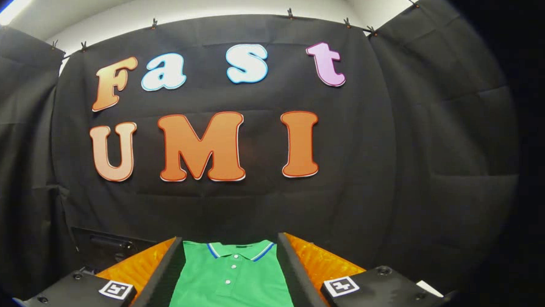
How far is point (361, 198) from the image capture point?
89.6cm

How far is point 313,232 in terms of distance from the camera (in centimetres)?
86.6

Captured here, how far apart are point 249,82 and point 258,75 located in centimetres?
5.9

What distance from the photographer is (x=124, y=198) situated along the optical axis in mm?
729

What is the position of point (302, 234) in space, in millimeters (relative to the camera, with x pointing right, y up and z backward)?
(158, -433, -858)

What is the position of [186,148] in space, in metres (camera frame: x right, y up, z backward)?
(-0.356, 0.024, -0.767)

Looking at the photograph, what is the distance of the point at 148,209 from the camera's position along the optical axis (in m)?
0.748

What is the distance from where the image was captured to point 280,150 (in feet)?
2.733

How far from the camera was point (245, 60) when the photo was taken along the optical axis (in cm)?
82.6

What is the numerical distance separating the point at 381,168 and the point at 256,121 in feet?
2.281

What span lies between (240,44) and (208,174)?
2.431 ft

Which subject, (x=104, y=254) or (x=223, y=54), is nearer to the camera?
(x=104, y=254)

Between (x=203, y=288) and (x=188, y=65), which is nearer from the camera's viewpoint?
(x=203, y=288)

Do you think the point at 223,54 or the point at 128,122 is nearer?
the point at 128,122

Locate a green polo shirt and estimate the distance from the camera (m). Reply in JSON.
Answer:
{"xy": [231, 288], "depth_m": 0.277}

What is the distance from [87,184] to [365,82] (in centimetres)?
163.5

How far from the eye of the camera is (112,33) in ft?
2.337

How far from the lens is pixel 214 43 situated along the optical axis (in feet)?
2.657
